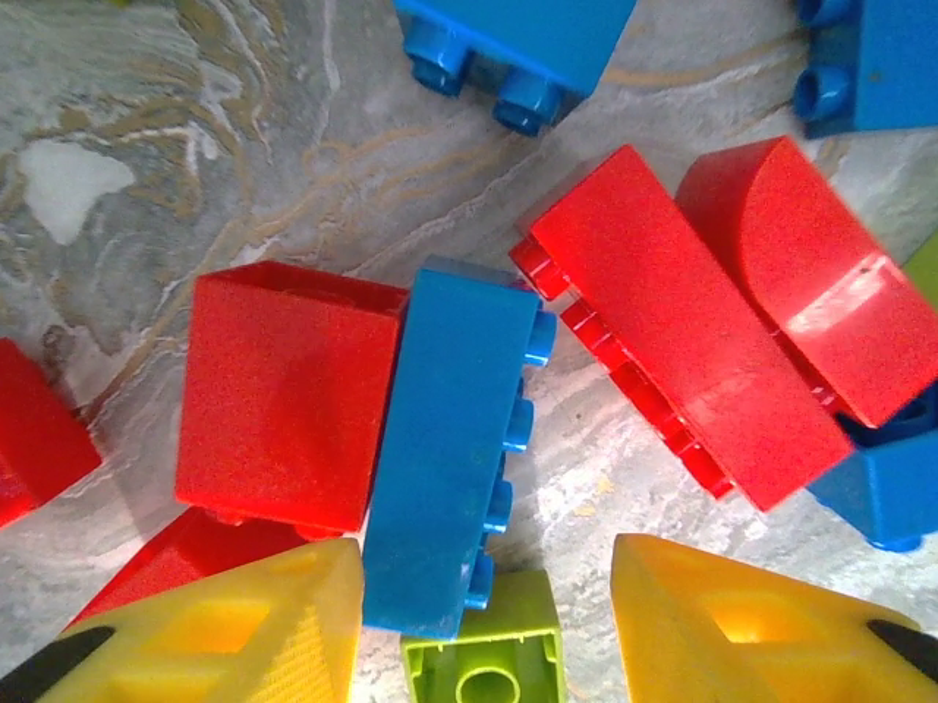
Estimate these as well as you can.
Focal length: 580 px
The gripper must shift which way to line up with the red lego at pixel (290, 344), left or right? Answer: left
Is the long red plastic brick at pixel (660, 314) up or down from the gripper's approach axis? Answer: up
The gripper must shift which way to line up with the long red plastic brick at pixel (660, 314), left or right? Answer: right
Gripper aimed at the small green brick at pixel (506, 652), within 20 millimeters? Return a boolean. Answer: False
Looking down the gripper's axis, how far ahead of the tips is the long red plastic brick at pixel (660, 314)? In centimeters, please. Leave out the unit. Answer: 1.5
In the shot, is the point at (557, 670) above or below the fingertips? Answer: Below
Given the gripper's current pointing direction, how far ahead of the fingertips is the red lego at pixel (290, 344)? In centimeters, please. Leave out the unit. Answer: 1.2
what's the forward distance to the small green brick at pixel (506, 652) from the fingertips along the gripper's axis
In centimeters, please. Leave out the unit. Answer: 1.1
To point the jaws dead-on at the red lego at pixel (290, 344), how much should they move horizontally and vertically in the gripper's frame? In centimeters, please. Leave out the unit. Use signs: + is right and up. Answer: -3.0, 3.4
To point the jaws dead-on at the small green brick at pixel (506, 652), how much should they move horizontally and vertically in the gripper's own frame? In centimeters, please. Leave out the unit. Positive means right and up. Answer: 0.5, -3.5
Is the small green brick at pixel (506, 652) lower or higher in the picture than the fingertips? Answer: Lower
